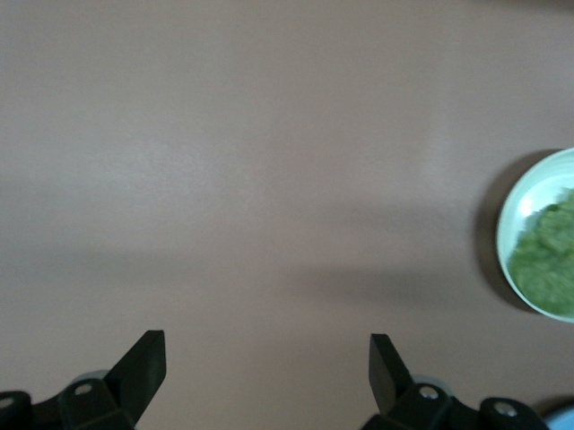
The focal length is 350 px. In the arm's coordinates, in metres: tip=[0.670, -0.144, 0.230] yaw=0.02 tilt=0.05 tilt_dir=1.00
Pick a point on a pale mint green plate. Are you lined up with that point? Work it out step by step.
Pale mint green plate: pixel (543, 185)
Where the gripper would land: (275, 264)
Offset right in the image ≈ 0.307 m
Offset up in the image ≈ 0.083 m
Image right, in the arm's axes = (cos(yaw), sin(yaw)) = (cos(0.02), sin(0.02)) = (1.000, 0.020)
Image up, in the arm's axes = (-sin(yaw), cos(yaw)) = (-0.020, 1.000)
Move = offset right * image right + offset up * image up = 0.307 * (1.000, 0.020) + 0.083 * (-0.020, 1.000) = (0.305, 0.089) m
New position = tip + move = (0.670, -0.144) + (0.305, 0.089) = (0.975, -0.055) m
Length of the move = sqrt(0.305^2 + 0.089^2) = 0.318 m
Lined up (within 0.02 m)? 0.318 >= 0.02, so no
